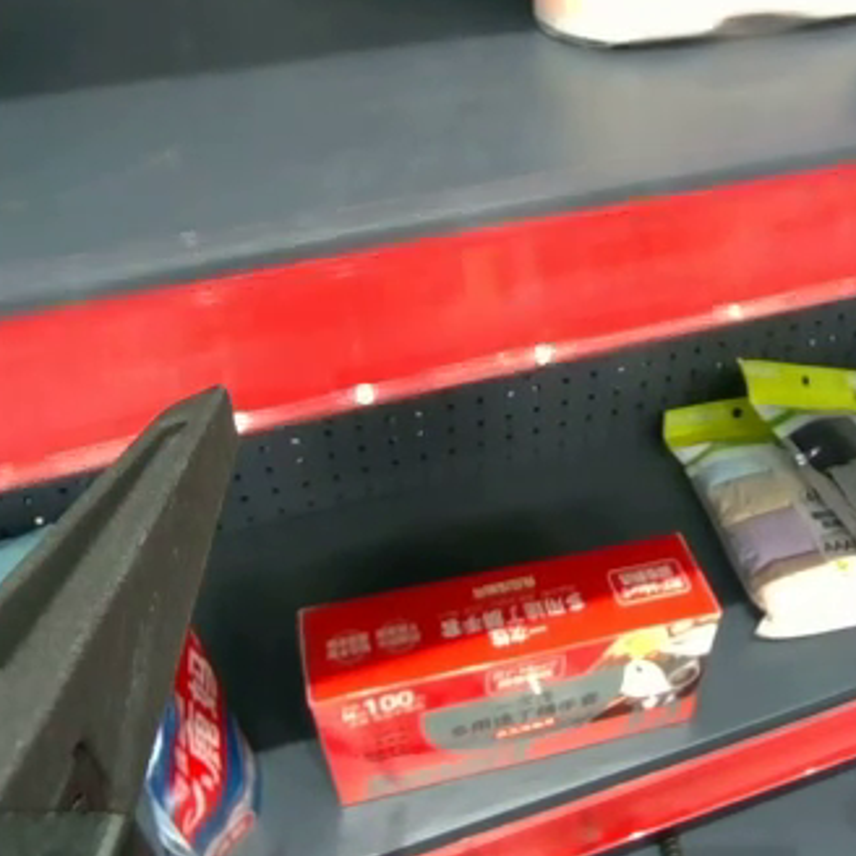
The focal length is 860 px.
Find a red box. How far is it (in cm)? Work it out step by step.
Position in the image: (504, 658)
Edges: (310, 710), (716, 627)
Size in the image = √((716 − 310)² + (710 − 627)²) = 414 px
Actual size ≈ 23.6 cm
Distance from the camera = focal length × actual size / size in the image = 860 × 23.6 / 414 = 49.0 cm
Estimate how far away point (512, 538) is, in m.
0.699
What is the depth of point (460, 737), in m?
0.511
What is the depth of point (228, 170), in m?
0.255
